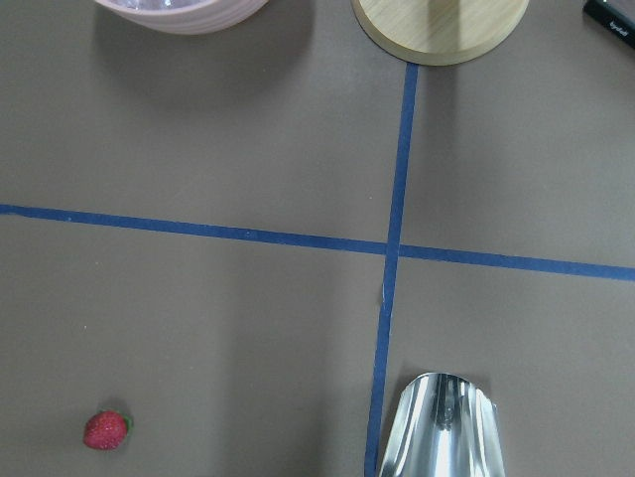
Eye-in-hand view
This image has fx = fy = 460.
Measure the width of the strawberry from the image.
Answer: ~3.3 centimeters
What's the distance from my viewpoint to the strawberry?
Answer: ~36.9 centimeters
